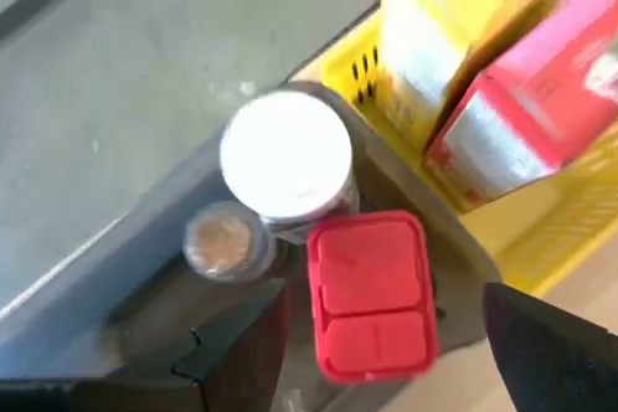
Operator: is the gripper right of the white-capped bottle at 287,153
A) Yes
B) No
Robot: A)
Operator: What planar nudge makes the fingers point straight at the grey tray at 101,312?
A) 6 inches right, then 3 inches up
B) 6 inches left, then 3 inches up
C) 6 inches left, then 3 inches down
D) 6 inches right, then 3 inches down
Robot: C)
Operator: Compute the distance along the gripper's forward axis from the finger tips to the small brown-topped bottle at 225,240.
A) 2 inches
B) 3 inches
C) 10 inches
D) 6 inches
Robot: B)
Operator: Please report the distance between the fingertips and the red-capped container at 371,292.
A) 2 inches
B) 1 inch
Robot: A)
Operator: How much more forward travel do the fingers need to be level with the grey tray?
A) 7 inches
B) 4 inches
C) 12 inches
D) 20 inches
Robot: B)
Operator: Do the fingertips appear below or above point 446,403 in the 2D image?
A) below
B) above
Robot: B)
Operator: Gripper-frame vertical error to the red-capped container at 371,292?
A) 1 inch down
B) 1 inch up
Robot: A)
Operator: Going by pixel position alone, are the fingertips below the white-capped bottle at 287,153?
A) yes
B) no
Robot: A)
